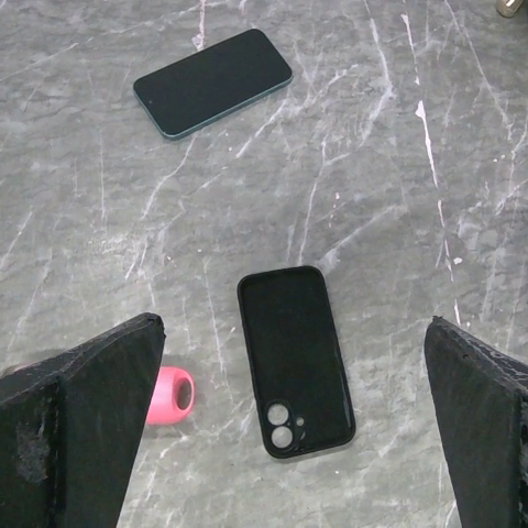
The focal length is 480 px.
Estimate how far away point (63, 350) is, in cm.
37.9
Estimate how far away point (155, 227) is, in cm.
41.9
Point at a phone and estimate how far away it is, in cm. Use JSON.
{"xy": [223, 77], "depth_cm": 46.5}
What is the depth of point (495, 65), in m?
0.524
